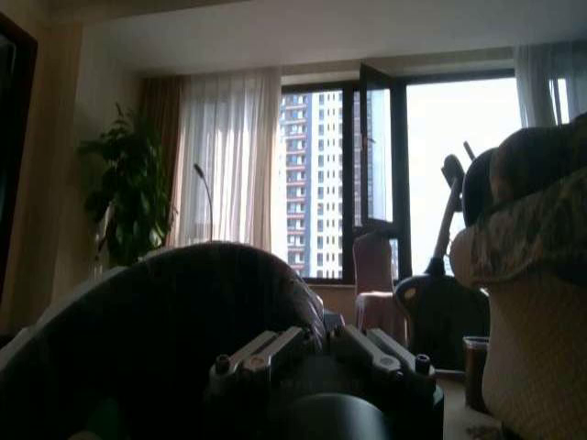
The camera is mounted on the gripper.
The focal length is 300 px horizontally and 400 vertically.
[INFO] point [322, 212] depth (from camera): 3.40 meters
[INFO] point [94, 71] camera distance: 2.91 meters
[INFO] spatial distance point [218, 115] to point [94, 71]: 1.26 meters
[INFO] point [256, 290] z-depth: 0.25 meters
[INFO] direct distance point [486, 97]–point [404, 228]: 1.49 meters
